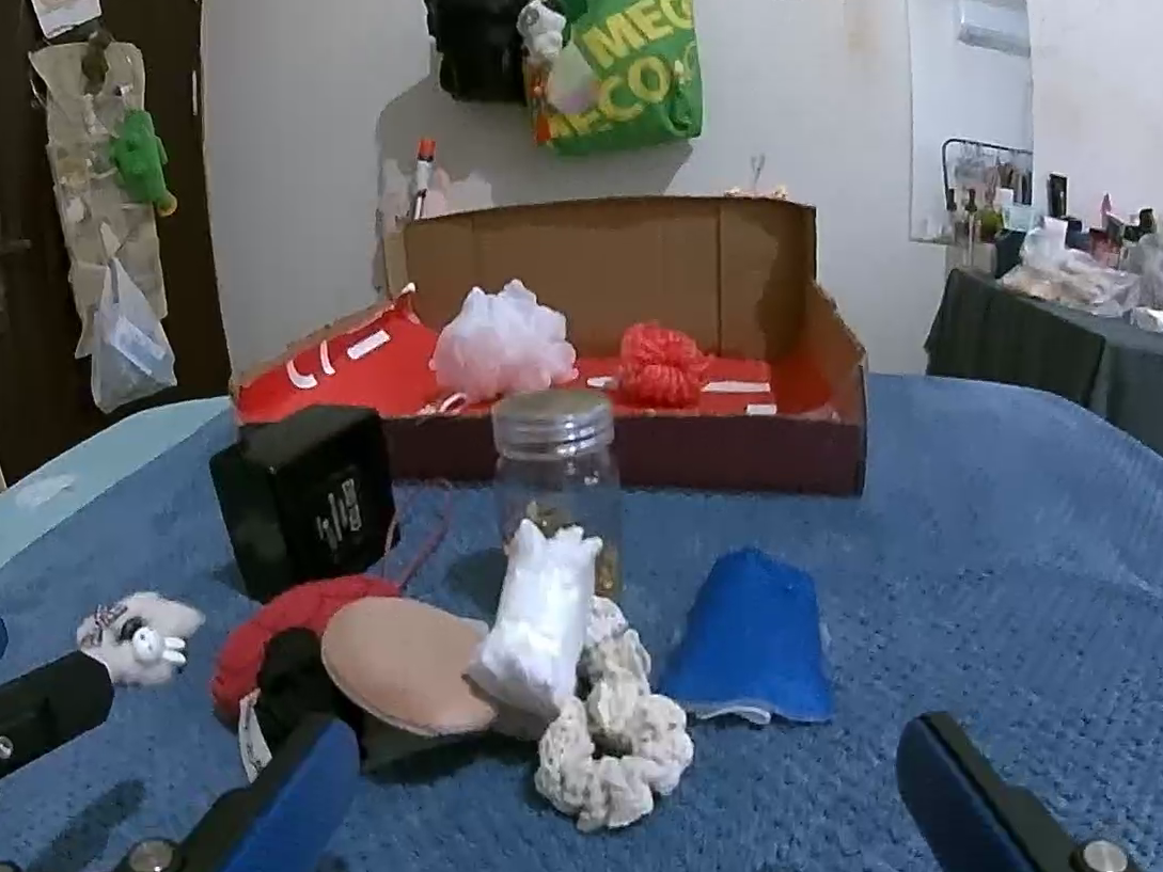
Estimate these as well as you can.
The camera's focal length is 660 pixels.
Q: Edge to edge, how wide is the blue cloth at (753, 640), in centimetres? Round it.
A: Around 5 centimetres across.
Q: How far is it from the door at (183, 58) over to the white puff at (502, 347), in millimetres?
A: Estimated: 1687 millimetres.
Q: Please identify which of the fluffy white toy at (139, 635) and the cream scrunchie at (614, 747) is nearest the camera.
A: The cream scrunchie is closest.
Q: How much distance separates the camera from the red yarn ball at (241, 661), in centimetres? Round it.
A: The camera is 18 centimetres from the red yarn ball at (241, 661).
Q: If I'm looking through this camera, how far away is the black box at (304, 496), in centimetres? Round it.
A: That's 23 centimetres.
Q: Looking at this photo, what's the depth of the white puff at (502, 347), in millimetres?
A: The camera is 415 millimetres from the white puff at (502, 347).
